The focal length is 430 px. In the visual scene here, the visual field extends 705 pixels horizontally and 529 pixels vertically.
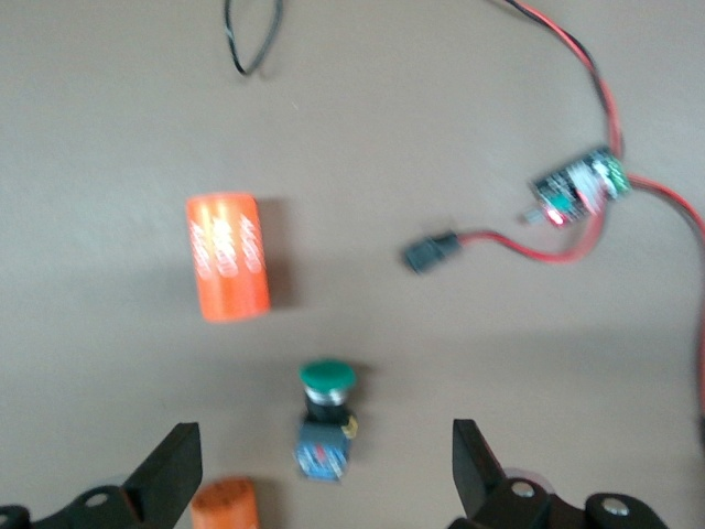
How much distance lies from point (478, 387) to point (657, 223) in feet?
0.527

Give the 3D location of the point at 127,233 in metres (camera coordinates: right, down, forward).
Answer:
(-0.176, -0.028, 0.327)

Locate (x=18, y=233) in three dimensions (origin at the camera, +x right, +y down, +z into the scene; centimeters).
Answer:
(-27.0, -2.9, 33.9)

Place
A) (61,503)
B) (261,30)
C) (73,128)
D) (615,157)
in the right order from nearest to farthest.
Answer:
(615,157), (261,30), (73,128), (61,503)

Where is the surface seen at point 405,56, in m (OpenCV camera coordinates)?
(0.034, -0.143, 0.286)

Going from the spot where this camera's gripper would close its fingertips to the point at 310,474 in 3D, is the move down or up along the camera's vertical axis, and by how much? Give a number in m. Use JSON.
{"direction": "down", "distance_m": 0.082}

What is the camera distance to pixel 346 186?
0.301 meters

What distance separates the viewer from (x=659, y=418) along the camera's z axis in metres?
0.290

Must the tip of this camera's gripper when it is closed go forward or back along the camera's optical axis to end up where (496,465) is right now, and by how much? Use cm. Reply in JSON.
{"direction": "back", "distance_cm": 4.7}

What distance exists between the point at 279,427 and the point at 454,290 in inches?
6.67

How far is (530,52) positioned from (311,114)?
0.150m

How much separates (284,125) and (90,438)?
0.980 feet

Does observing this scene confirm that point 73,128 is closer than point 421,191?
No

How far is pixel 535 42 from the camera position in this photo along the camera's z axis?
274mm

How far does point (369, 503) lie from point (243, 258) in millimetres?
209

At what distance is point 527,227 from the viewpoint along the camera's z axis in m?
0.287

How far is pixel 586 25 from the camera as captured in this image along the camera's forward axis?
0.884 ft

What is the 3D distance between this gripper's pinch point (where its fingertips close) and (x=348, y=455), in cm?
17.7

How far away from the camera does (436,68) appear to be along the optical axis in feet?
0.933

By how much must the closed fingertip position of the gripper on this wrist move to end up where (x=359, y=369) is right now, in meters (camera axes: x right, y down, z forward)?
(0.013, 0.012, 0.151)

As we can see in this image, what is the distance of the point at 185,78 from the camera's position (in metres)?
0.308

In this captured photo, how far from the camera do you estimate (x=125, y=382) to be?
1.117 feet

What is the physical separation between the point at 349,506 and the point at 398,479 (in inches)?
1.76

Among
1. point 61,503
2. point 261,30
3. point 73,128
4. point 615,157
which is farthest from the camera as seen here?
point 61,503

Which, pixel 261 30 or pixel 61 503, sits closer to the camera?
pixel 261 30

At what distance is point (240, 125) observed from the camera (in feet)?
1.005
